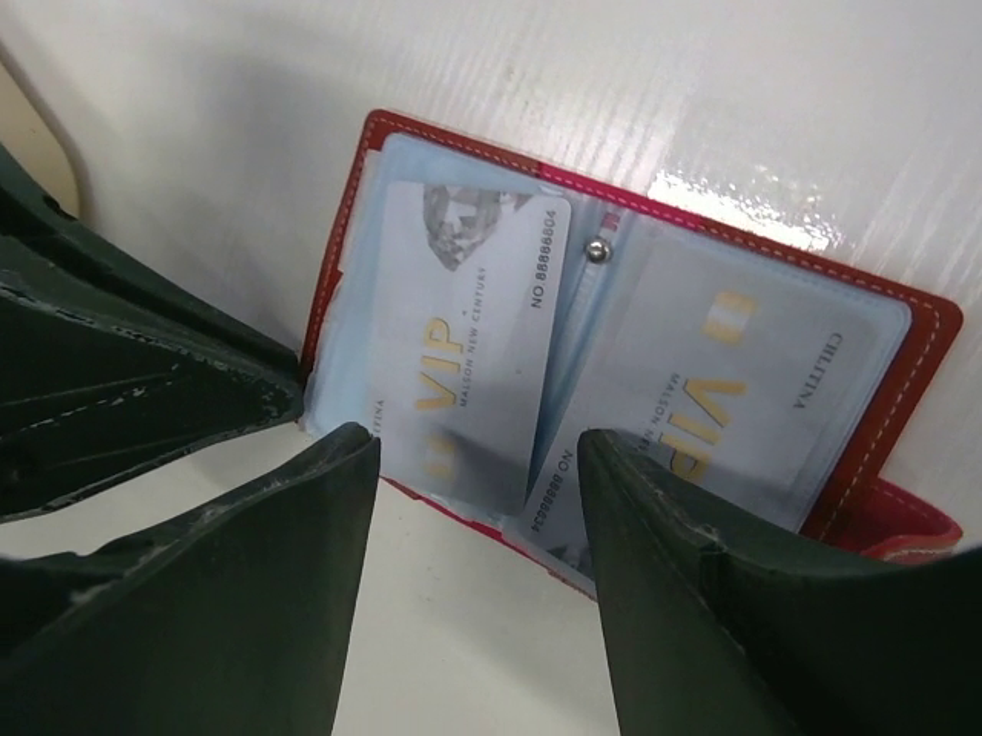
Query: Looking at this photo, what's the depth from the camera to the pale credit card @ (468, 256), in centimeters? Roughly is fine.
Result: 16 centimeters
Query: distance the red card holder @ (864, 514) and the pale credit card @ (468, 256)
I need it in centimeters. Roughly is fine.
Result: 11 centimeters
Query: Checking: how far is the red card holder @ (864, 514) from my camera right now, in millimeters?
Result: 135 millimeters
